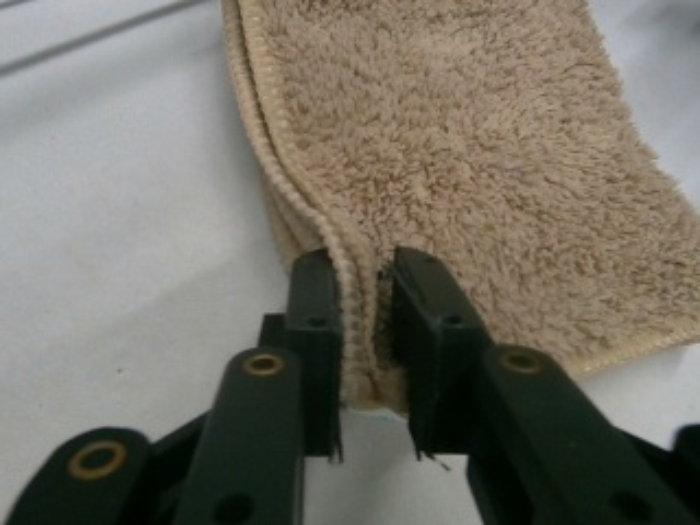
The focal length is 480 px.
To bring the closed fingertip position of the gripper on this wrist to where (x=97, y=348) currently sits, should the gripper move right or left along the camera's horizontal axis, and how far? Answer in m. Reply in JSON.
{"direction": "left", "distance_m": 0.054}

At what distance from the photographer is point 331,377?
2.80 inches

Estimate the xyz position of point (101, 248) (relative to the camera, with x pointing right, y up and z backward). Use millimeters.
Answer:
(-57, 3, -104)

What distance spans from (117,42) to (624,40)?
20.1 centimetres

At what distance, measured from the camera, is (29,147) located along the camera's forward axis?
0.11m

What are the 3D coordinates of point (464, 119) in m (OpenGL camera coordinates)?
(0.030, 0.038, -0.127)

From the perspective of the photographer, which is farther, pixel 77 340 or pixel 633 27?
pixel 633 27

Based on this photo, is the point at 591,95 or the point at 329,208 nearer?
the point at 329,208

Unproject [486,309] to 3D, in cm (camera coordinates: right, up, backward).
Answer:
(2.9, -1.0, -10.4)

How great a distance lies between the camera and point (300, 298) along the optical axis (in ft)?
0.26

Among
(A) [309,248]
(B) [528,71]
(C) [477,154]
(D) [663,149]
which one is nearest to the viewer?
(A) [309,248]

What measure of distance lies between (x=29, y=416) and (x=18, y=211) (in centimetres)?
4.6

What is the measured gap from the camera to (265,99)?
0.10 meters

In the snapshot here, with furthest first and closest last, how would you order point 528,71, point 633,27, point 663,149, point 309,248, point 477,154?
point 633,27 → point 663,149 → point 528,71 → point 477,154 → point 309,248

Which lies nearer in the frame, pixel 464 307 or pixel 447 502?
pixel 464 307

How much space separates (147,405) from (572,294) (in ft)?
0.31

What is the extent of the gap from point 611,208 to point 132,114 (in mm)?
127

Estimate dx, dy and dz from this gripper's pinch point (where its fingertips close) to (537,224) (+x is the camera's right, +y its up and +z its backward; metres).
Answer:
(0.043, 0.017, -0.003)

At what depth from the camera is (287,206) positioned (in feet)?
0.33

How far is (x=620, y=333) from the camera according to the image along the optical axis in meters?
0.11

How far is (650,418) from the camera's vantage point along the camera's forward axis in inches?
5.16

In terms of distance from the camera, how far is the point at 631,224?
0.411 ft

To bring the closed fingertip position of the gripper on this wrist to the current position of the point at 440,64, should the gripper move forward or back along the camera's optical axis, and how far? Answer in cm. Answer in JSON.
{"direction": "forward", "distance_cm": 2.0}

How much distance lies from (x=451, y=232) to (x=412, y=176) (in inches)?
0.63

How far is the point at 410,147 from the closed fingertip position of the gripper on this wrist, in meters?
0.04

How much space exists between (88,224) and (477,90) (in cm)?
10.7

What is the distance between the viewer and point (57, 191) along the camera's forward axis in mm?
106
